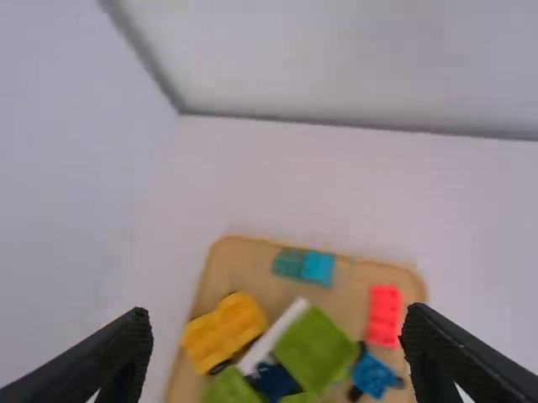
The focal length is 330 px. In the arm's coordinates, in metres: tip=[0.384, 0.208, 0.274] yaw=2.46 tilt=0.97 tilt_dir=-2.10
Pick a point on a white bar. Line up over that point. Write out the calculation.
White bar: pixel (277, 337)
Going straight down, the gripper lands at: (336, 363)
Gap right in the picture: about -0.059 m
Gap up in the picture: about 0.027 m
Picture right, in the arm's axes = (cos(yaw), sin(yaw)) = (cos(2.46), sin(2.46)) = (-0.777, 0.630)
Picture up, in the arm's axes = (-sin(yaw), cos(yaw)) = (-0.630, -0.777)
Move = gap right * picture right + gap up * picture up = -0.059 * (-0.777, 0.630) + 0.027 * (-0.630, -0.777) = (0.029, -0.058) m
Target = tip + move = (0.384, 0.208) + (0.029, -0.058) = (0.413, 0.150) m
Length of the move = sqrt(0.029^2 + (-0.058)^2) = 0.065 m
Lined up before moving (within 0.02 m)? 0.065 >= 0.02, so no
